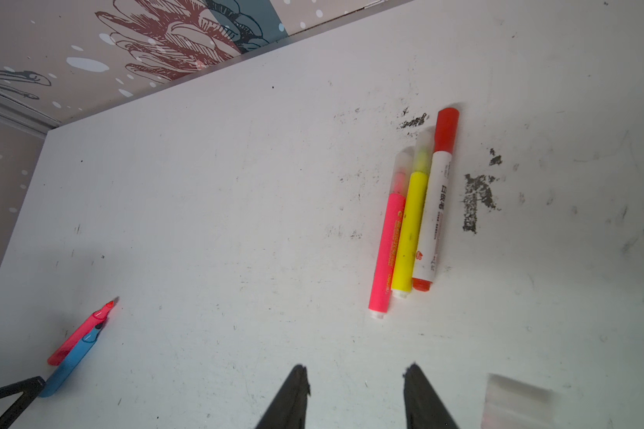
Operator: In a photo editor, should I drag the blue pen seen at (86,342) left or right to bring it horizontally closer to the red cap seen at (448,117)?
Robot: right
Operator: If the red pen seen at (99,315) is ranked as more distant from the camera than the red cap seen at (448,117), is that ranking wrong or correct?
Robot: correct
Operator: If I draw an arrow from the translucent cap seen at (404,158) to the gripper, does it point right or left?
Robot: left
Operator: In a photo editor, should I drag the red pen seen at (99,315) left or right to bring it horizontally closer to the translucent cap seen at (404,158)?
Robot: right
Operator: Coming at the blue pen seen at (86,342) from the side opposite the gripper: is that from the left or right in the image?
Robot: left
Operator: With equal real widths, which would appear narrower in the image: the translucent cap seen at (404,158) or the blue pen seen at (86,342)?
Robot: the blue pen
